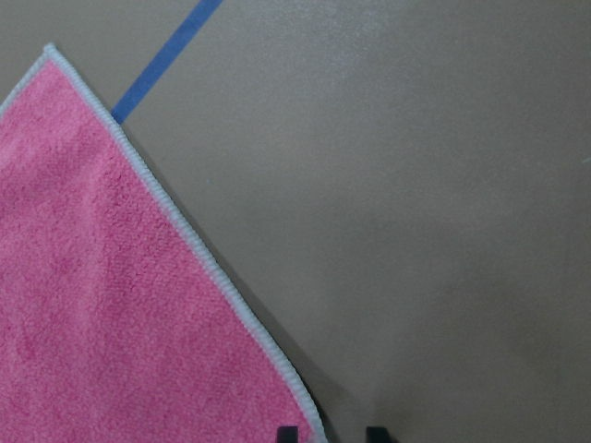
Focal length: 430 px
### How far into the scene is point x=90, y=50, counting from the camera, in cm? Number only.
22.2

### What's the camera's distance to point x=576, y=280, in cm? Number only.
14.3

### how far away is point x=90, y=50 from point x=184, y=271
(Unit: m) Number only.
0.130

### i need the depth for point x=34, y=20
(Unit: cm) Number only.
23.8

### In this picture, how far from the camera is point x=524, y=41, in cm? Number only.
15.5

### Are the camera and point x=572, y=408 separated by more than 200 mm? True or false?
false

